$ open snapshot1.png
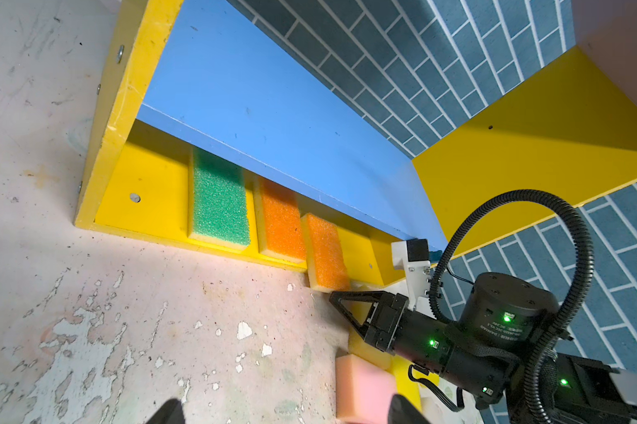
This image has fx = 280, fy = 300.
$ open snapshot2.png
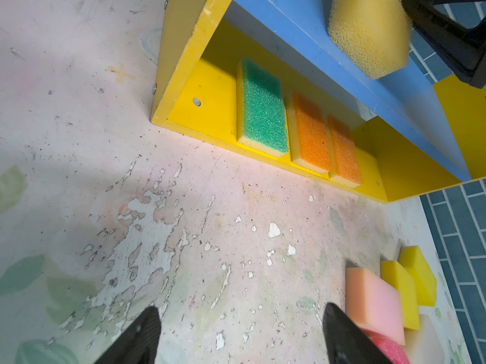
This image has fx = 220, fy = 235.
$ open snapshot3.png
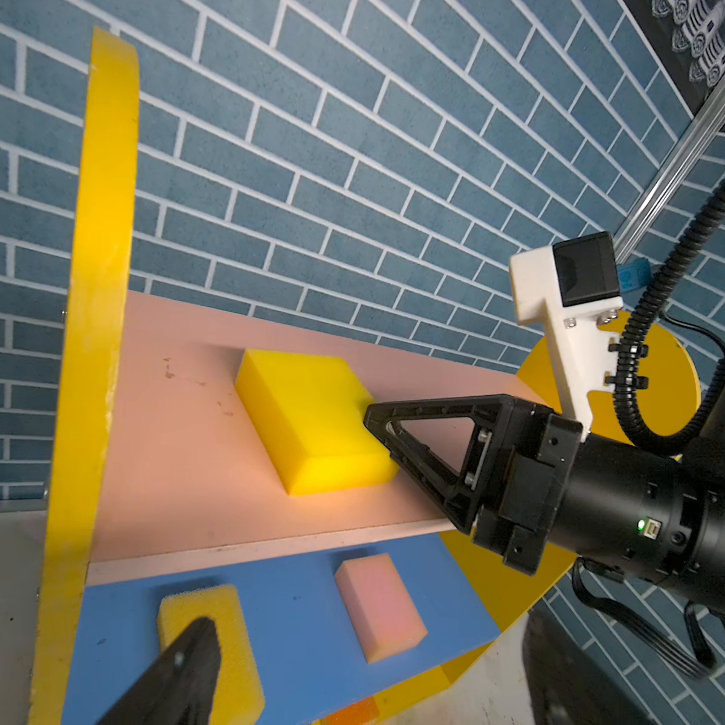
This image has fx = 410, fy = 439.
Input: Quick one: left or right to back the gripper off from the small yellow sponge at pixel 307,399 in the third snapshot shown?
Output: right
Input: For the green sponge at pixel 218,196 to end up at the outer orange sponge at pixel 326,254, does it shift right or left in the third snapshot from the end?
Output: right
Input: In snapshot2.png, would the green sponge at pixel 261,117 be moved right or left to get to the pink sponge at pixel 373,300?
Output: right
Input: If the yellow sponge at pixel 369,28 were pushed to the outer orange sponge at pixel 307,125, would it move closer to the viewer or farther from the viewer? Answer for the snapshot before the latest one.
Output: farther
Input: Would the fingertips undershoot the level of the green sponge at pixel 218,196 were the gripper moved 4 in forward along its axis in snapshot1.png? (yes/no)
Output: yes
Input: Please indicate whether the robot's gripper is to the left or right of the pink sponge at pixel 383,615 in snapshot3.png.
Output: left
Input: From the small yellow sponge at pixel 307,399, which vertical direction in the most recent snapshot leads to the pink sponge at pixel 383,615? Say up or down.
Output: down
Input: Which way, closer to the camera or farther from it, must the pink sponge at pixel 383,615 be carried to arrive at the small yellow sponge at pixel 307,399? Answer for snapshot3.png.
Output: closer
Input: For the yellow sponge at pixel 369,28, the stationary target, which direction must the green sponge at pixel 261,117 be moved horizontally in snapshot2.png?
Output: right
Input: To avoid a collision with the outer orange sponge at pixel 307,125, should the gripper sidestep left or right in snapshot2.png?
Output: left
